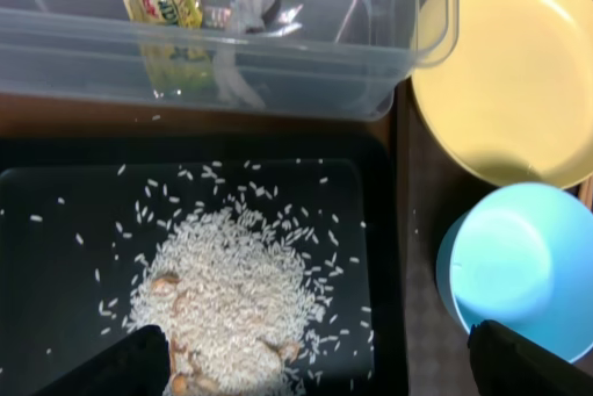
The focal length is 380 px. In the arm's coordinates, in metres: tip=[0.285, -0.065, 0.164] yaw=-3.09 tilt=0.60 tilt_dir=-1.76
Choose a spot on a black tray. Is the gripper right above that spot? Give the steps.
Black tray: at (46, 163)
Spot straight below the gripper: (274, 288)
Offset right in the image ≈ -0.151 m
Offset up in the image ≈ 0.080 m
Image right, in the arm's axes = (cos(yaw), sin(yaw)) = (cos(-3.09), sin(-3.09)) = (-0.999, -0.052)
Image up, in the arm's axes = (-sin(yaw), cos(yaw)) = (0.052, -0.999)
Move = offset right × image right + offset up × image up = -0.151 × (-0.999, -0.052) + 0.080 × (0.052, -0.999) = (0.155, -0.072) m
Goal = tip + move = (0.285, -0.065) + (0.155, -0.072) = (0.440, -0.137) m
Length of the move = √(0.155² + (-0.072)²) = 0.171 m
Lined up (within 0.02 m)? 0.171 ≥ 0.02, so no
